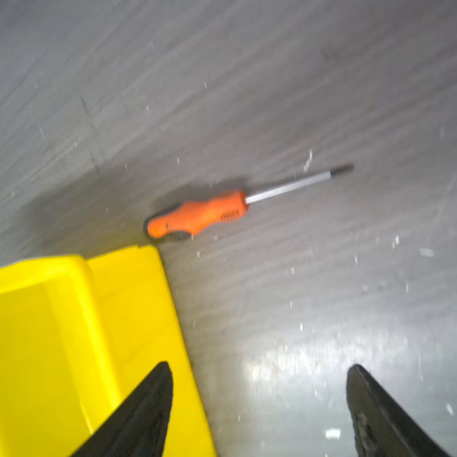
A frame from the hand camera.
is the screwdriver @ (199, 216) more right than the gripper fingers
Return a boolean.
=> false
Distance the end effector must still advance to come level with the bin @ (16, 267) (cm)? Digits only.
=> 9.6
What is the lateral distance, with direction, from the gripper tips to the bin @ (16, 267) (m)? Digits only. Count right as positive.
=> -0.177
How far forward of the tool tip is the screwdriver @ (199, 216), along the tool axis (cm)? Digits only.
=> 10.7
